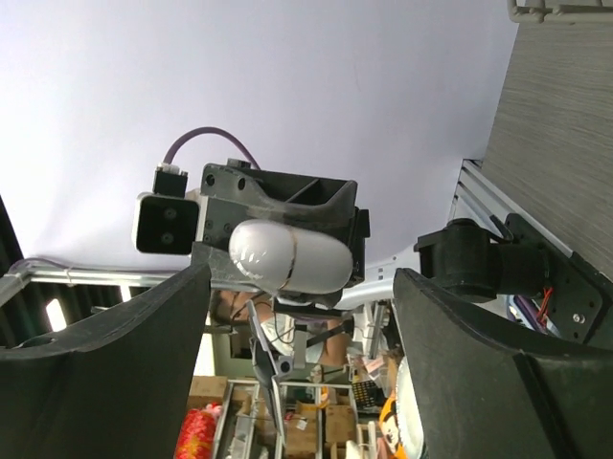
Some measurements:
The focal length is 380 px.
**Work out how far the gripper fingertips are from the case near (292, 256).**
2 centimeters.

